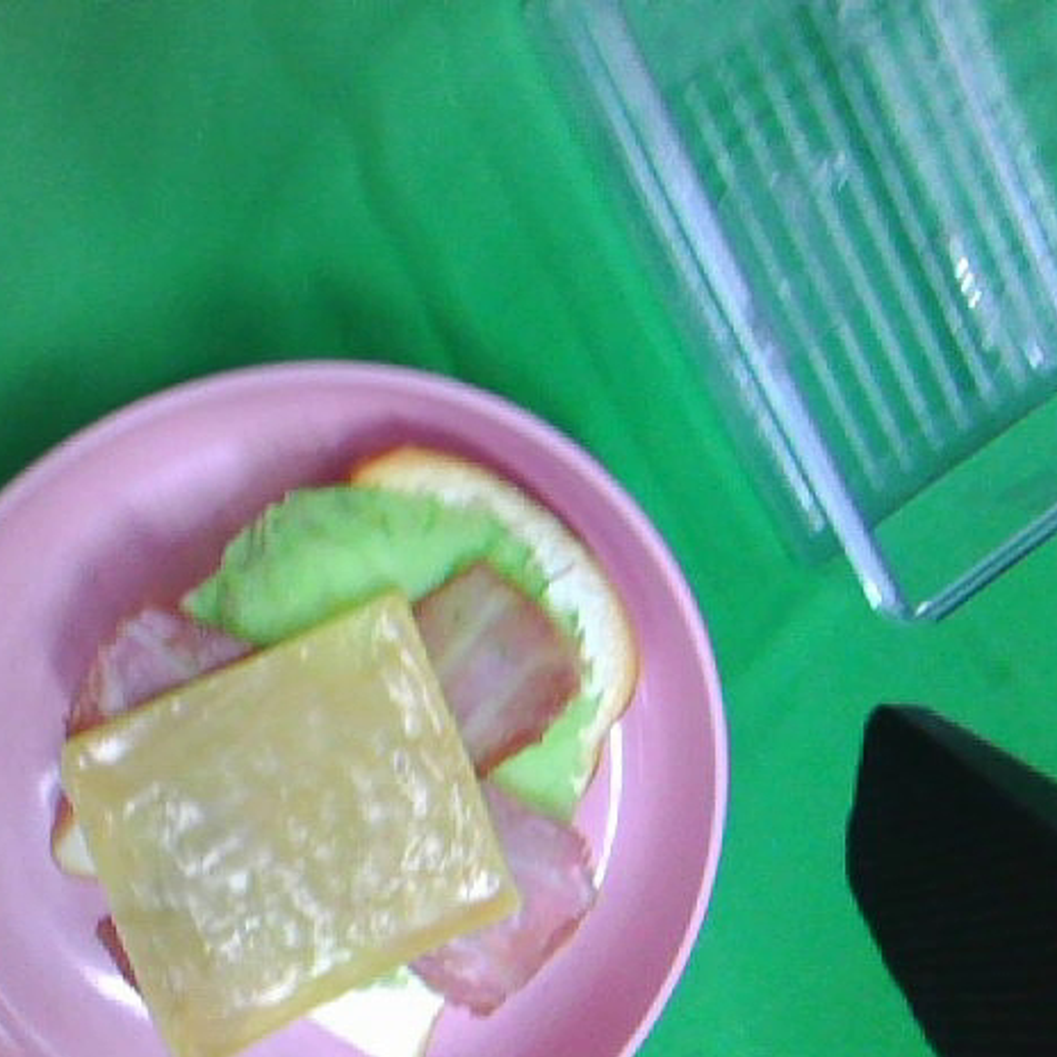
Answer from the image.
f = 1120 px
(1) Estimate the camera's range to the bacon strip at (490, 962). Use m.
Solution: Approx. 0.275 m.
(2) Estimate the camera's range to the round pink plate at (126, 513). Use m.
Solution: Approx. 0.272 m.
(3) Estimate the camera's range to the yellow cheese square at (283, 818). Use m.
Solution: Approx. 0.262 m.
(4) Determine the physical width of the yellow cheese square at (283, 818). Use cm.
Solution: Approx. 8.8 cm.
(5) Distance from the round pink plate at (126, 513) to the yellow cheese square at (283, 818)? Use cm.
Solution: Approx. 8.1 cm.
